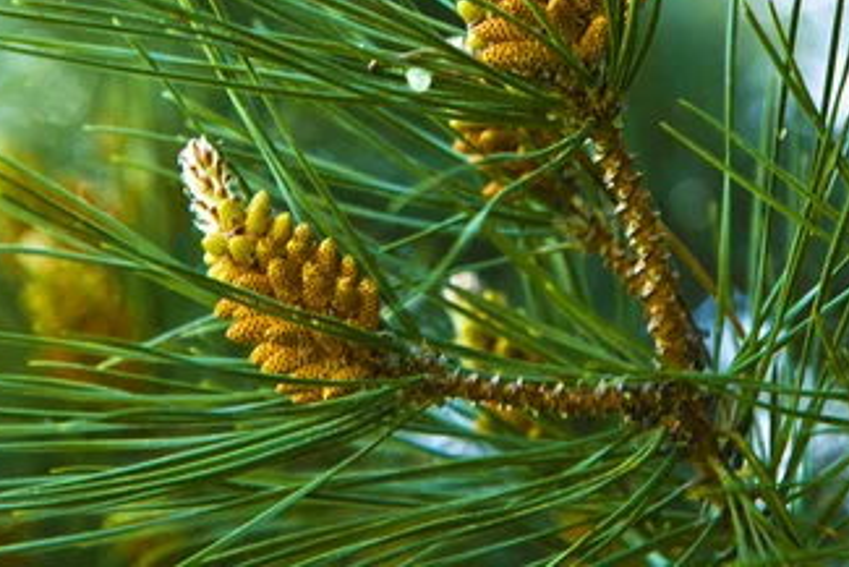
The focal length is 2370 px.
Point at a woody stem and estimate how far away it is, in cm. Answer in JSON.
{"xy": [656, 286], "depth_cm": 36.8}
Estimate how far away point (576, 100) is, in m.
0.365
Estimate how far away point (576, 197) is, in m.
0.408
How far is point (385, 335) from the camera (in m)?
0.357
